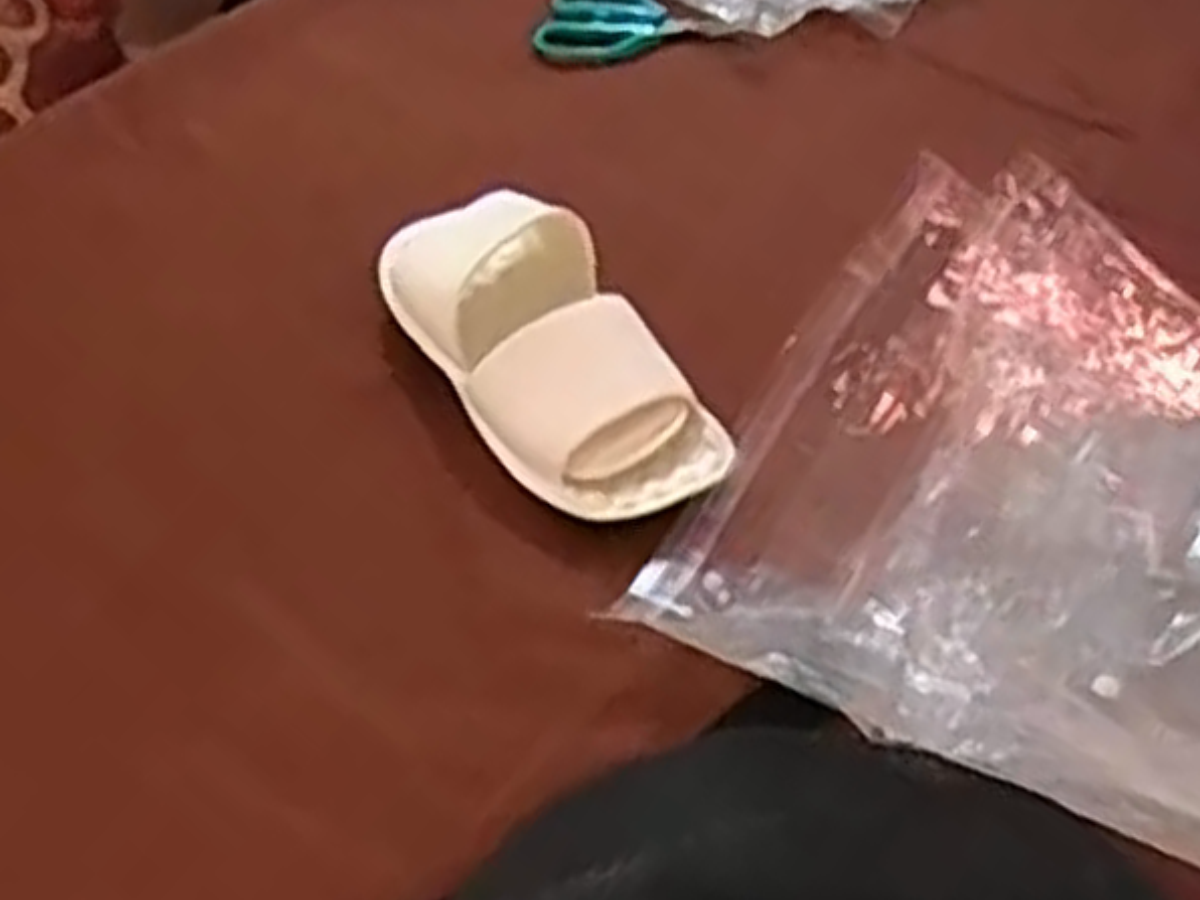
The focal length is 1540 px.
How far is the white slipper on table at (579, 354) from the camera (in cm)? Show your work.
Edge pixels: (448, 210), (655, 513)
True size ≈ 19.0 cm
Size in pixels = √((655 − 448)² + (513 − 210)²) = 367 px
Distance = focal length × true size ÷ size in pixels = 1540 × 19.0 ÷ 367 = 79.7 cm
